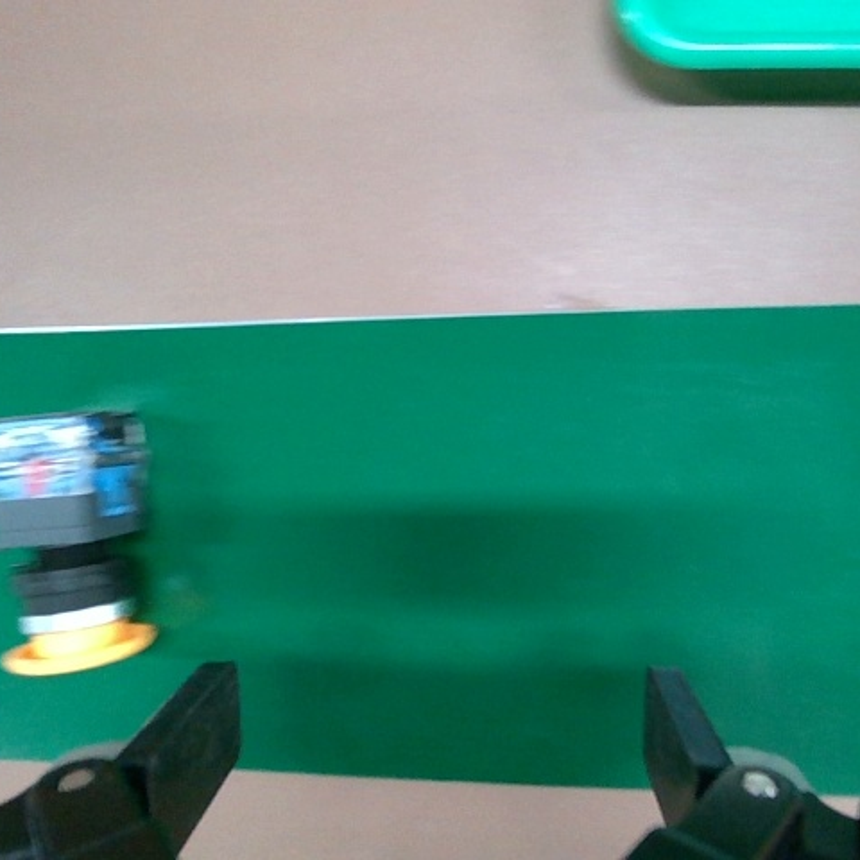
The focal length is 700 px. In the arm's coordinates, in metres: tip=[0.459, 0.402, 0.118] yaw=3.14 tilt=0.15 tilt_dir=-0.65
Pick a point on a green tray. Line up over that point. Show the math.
Green tray: at (687, 34)
Where the gripper would land: (479, 617)
Offset right in the picture ≈ 0.073 m
Offset up in the picture ≈ 0.200 m
Picture right, in the arm's axes = (cos(yaw), sin(yaw)) = (cos(3.14), sin(3.14)) = (-1.000, 0.002)
Picture up, in the arm's axes = (-sin(yaw), cos(yaw)) = (-0.002, -1.000)
Move = offset right * picture right + offset up * picture up = 0.073 * (-1.000, 0.002) + 0.200 * (-0.002, -1.000) = (-0.073, -0.200) m
Target = tip + move = (0.459, 0.402) + (-0.073, -0.200) = (0.386, 0.202) m
Distance to move = sqrt((-0.073)^2 + (-0.200)^2) = 0.213 m
Lined up to begin with (within 0.02 m)? 0.213 >= 0.02, so no
